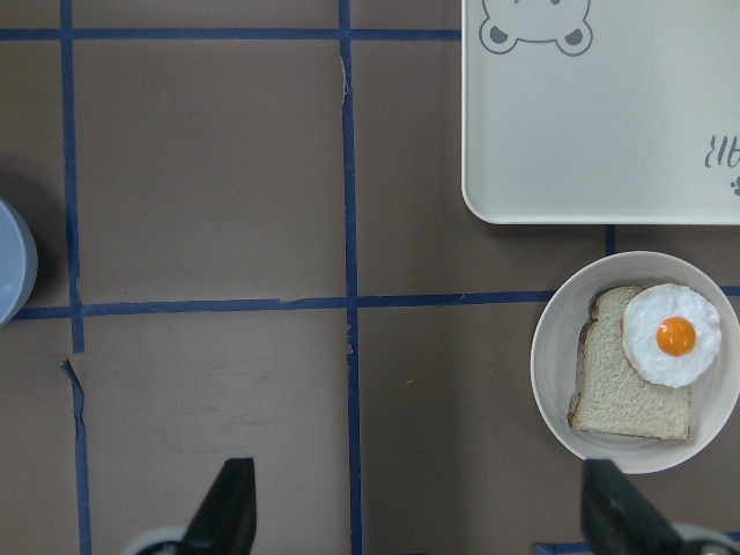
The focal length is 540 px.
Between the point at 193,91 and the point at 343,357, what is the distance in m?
0.265

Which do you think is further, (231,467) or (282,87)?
(282,87)

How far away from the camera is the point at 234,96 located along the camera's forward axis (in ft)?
1.514

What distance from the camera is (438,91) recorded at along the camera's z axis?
47.3 centimetres

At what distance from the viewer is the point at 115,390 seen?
47.9cm

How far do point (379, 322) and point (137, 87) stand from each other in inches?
11.39

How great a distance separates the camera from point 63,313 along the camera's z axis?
0.470 meters

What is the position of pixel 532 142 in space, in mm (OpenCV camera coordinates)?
(136, -121, 482)

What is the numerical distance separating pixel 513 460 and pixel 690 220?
0.909ft

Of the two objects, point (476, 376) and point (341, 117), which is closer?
point (341, 117)

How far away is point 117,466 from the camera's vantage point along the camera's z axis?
0.486 metres

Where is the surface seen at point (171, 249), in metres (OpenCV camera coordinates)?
(-0.181, -0.025, 0.471)

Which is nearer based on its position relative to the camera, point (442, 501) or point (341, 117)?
point (341, 117)

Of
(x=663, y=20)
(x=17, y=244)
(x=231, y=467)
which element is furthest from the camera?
(x=663, y=20)

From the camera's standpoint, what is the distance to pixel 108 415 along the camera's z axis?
18.93 inches

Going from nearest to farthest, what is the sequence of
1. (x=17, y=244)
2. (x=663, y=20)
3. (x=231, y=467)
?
1. (x=231, y=467)
2. (x=17, y=244)
3. (x=663, y=20)

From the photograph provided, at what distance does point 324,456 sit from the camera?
498 millimetres

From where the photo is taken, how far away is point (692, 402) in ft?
1.584

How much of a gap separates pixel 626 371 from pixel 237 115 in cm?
40.8

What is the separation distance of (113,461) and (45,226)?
21.7cm

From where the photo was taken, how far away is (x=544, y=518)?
529 millimetres

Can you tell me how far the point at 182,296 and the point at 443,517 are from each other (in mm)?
317

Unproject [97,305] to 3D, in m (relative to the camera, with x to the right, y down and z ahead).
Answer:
(-0.247, 0.024, 0.472)
